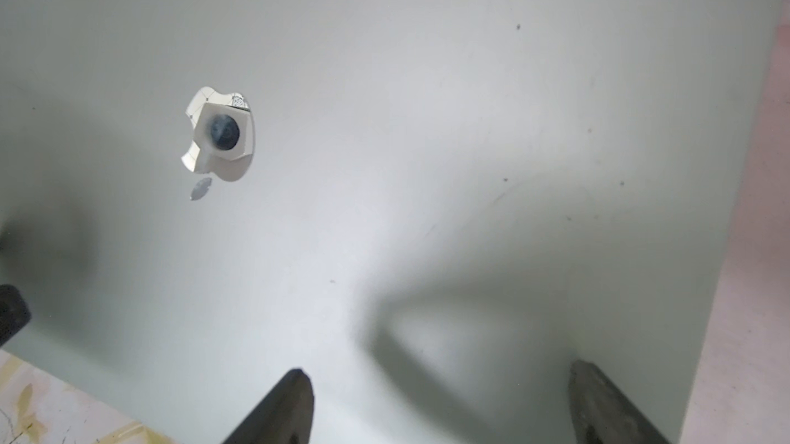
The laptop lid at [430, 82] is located 7.7 centimeters from the end effector's fingertips.
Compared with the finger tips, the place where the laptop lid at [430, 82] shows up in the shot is higher.
